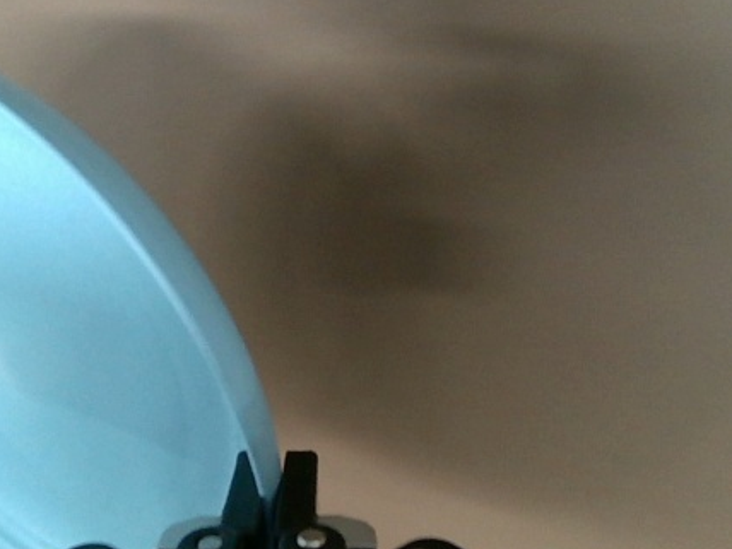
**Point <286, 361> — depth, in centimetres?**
approximately 31.0 centimetres

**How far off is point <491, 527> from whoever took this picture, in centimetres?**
approximately 31.1 centimetres

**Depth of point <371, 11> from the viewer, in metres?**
approximately 0.223 metres

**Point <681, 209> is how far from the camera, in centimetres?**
approximately 21.9 centimetres

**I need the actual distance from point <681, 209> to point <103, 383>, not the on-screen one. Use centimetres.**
approximately 18.6 centimetres

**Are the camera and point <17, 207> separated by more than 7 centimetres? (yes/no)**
yes

